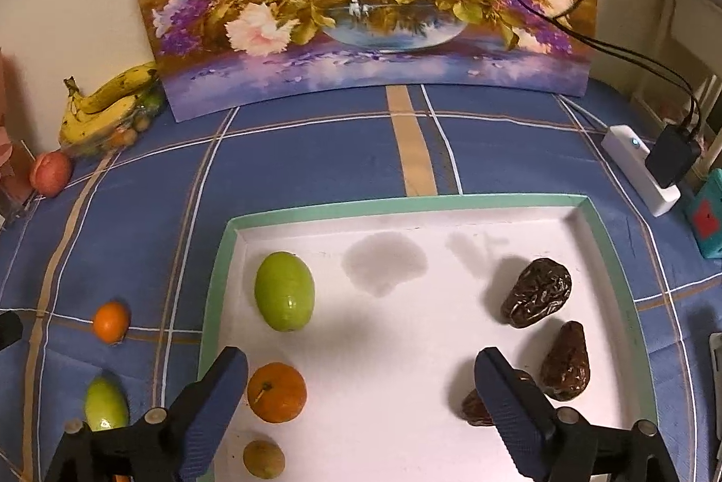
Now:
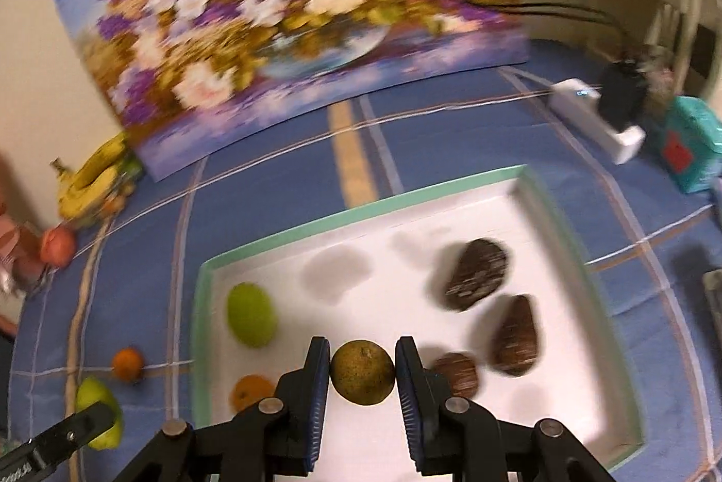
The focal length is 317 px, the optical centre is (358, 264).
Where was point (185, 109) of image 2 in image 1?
[232, 49]
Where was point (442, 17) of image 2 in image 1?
[519, 31]
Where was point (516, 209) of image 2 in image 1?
[570, 236]
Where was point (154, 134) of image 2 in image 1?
[190, 69]
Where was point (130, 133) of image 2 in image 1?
[162, 63]
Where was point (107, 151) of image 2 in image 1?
[130, 78]
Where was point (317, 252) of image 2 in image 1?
[366, 234]
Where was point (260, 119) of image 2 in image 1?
[310, 81]
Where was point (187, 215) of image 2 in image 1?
[208, 165]
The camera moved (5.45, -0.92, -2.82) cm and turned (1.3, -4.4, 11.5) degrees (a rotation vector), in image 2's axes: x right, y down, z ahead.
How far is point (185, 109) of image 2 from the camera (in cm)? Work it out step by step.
Same point in image 1: (232, 49)
Lens distortion: too large to triangulate
Depth by eye ≈ 34.4 cm
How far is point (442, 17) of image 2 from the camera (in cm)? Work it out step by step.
Same point in image 1: (519, 31)
Lens distortion: too large to triangulate
Depth by eye ≈ 29.4 cm
